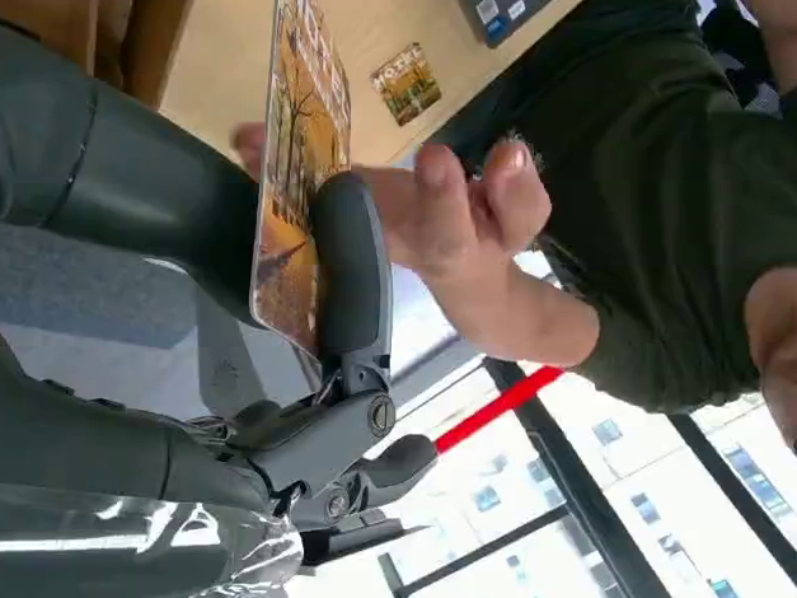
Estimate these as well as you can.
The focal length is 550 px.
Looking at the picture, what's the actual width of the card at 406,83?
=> 5.2 centimetres
